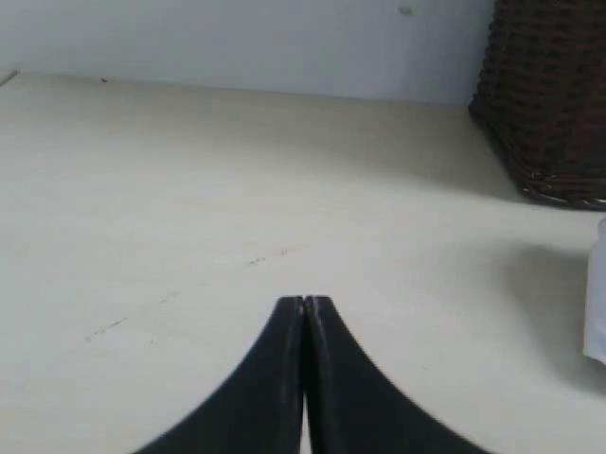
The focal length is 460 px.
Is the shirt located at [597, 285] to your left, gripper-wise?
No.
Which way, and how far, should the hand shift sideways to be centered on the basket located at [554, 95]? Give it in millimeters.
Right: 242 mm.
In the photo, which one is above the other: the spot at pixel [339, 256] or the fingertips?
The spot at pixel [339, 256].
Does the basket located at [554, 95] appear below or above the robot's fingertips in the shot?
Above.
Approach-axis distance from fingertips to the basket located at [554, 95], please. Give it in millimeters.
362 mm.
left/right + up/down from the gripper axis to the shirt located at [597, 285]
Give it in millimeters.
Right: 211 mm and down: 100 mm.
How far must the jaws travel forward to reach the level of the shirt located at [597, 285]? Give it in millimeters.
196 mm.
